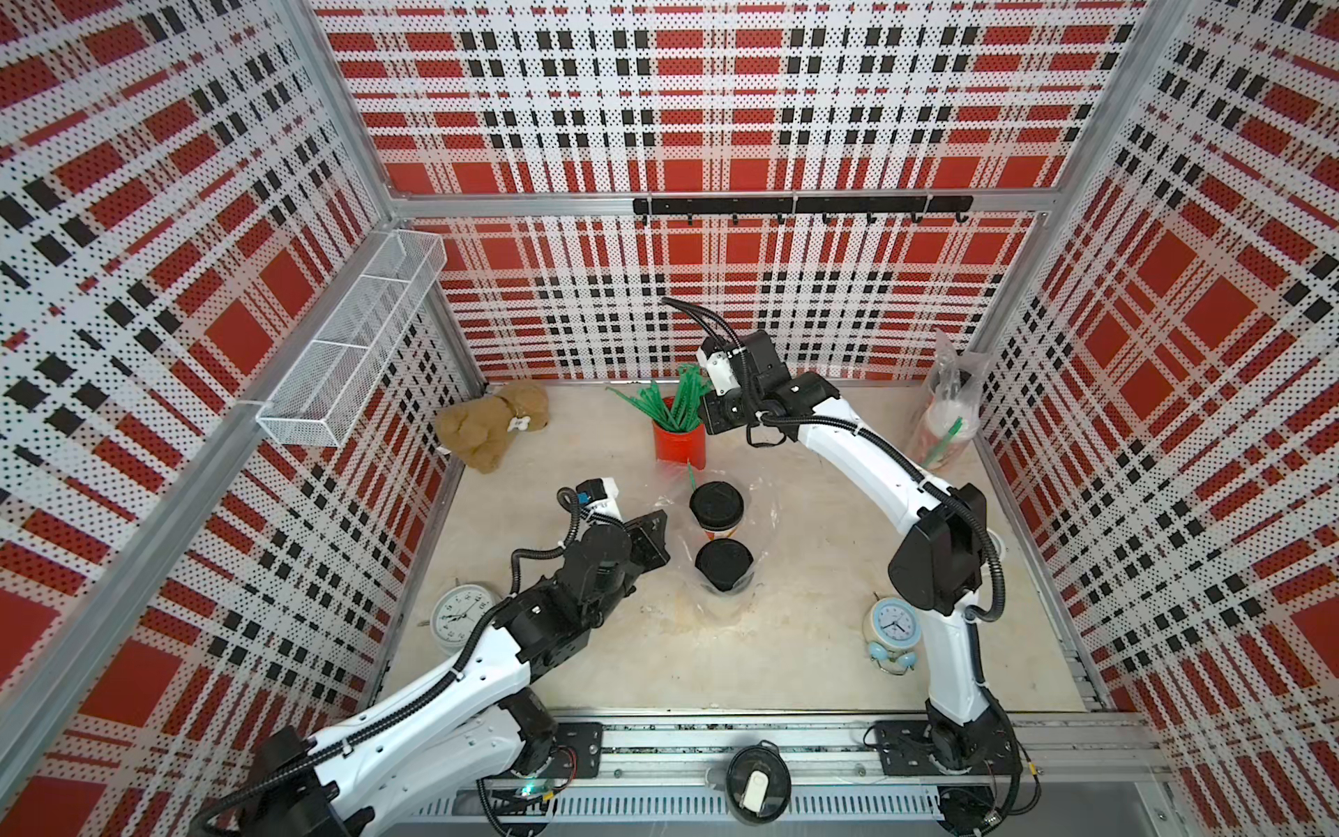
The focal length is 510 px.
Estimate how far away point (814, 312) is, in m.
1.144
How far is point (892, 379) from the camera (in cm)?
126.3
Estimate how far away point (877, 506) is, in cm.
58.1
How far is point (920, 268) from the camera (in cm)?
104.6
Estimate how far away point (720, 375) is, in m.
0.790
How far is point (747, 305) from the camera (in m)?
1.124
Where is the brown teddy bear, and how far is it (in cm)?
(526, 404), 105.3 cm
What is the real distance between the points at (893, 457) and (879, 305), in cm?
66.9
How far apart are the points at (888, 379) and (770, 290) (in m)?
0.395
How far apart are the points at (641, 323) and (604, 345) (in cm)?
11.2
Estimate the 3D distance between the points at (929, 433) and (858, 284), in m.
0.359
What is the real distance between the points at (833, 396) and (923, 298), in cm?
61.7
